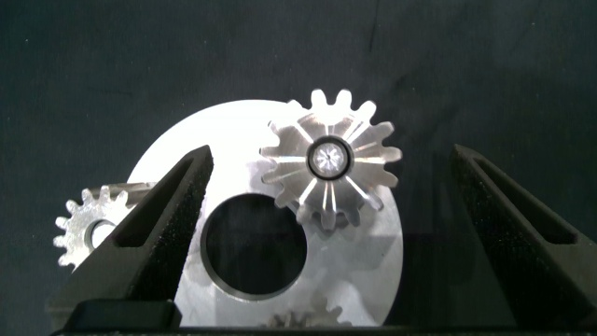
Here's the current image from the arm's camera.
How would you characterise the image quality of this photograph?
Slightly soft and grainy, with strong contrast.

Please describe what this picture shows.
The picture shows a view between two dark gripper fingers of a pale round plate with a metal gear mounted on it and another toothed gear at the left, all against a dark surface.

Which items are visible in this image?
Metal gears, a round light-coloured plate with a hole, and dark gripper fingers are visible on a dark surface.

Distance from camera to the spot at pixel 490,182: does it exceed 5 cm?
Yes

